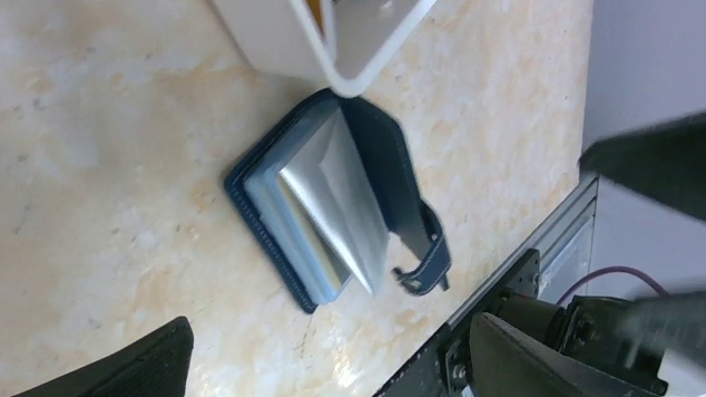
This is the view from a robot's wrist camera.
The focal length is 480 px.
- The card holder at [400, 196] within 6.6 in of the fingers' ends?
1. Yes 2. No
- 1. Yes
